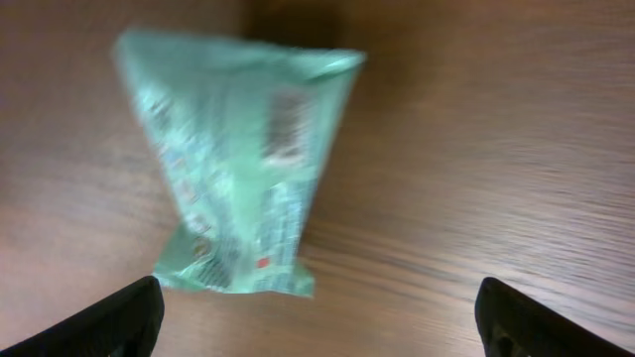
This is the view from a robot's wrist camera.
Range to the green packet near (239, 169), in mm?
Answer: 108 millimetres
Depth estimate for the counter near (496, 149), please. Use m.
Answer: 0.125 metres
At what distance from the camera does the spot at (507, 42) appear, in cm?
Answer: 10.7 centimetres
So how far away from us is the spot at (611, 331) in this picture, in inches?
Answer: 6.0 inches
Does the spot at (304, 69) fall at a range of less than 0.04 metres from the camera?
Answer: nope
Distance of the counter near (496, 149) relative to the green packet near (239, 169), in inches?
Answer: 3.9 inches
